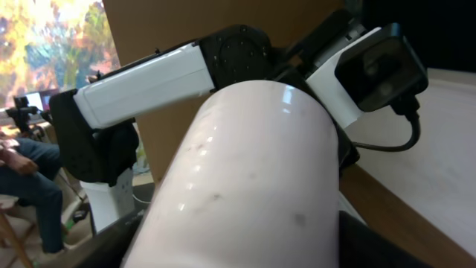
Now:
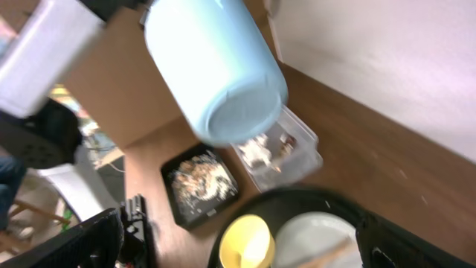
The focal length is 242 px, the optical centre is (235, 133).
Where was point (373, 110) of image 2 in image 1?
[441, 229]
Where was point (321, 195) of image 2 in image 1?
out of view
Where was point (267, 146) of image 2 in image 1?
hidden
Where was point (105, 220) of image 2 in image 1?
on the gripper
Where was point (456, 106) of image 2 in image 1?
out of view
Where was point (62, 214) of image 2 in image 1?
[65, 221]
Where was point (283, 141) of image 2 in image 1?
hidden
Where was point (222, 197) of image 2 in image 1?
out of view
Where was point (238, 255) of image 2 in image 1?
out of view
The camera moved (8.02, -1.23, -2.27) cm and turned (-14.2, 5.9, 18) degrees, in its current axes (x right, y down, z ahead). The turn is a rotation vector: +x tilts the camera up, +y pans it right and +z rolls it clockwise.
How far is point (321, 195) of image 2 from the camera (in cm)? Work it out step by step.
Same point in image 1: out of view, so can't triangulate
Depth by eye ≈ 55.9 cm
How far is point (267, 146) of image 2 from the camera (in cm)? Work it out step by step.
Same point in image 1: hidden, so can't triangulate
Depth by eye ≈ 74.7 cm
